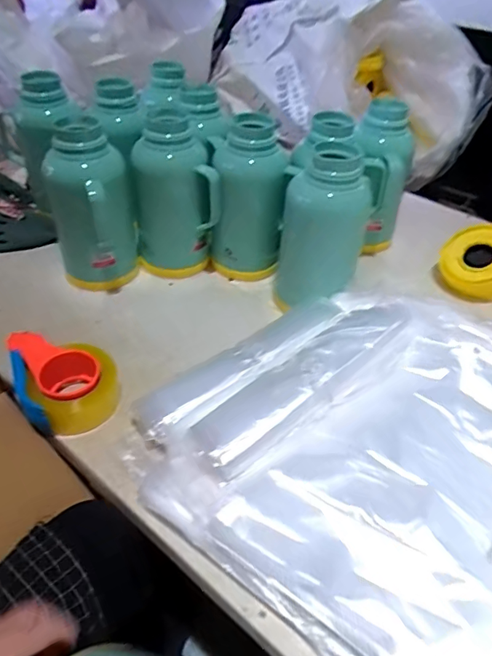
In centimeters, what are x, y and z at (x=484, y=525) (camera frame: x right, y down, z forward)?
(25.9, 21.5, 51.8)

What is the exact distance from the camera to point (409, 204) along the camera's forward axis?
1076 mm

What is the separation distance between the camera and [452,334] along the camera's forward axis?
2.241ft

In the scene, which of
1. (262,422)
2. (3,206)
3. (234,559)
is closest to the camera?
(234,559)

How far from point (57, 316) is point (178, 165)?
328 millimetres

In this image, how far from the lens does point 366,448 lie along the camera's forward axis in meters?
0.548

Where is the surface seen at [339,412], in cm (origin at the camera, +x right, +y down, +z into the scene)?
(12.0, 10.8, 60.7)

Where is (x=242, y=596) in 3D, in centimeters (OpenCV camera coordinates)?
(-0.3, 27.2, 48.2)

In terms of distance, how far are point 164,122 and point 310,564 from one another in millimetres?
698

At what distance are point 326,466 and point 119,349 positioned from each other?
433 millimetres

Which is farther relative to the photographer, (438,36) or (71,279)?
(438,36)

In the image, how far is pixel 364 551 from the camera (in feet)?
1.587

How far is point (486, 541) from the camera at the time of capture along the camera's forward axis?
495 mm

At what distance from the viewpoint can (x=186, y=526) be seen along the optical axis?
51.2cm

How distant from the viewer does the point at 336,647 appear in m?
0.435

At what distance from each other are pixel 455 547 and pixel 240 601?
22.5 cm

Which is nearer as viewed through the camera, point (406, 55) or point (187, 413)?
point (187, 413)

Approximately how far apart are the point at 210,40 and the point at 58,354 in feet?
3.608

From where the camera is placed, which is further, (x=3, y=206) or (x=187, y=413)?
(x=3, y=206)

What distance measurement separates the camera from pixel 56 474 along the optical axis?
1.994 feet

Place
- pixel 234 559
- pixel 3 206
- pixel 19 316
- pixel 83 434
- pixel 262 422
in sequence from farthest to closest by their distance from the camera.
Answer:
pixel 3 206 → pixel 19 316 → pixel 83 434 → pixel 262 422 → pixel 234 559

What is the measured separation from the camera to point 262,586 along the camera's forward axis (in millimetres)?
471

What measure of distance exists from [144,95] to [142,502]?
2.448 ft
